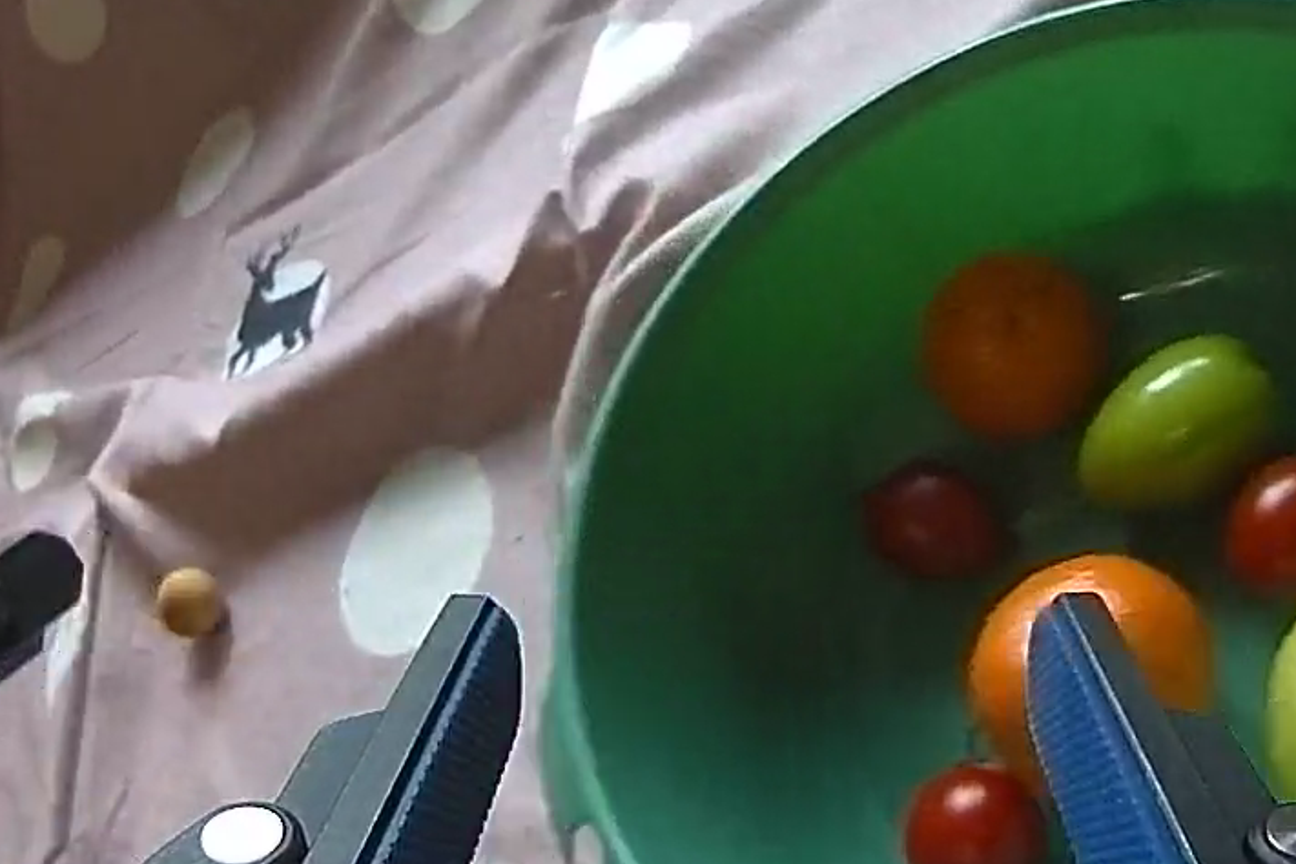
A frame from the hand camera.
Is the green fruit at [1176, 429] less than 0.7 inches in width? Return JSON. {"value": false}
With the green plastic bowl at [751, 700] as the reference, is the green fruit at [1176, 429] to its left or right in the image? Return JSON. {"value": "right"}
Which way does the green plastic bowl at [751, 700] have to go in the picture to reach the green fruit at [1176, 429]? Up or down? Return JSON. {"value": "up"}
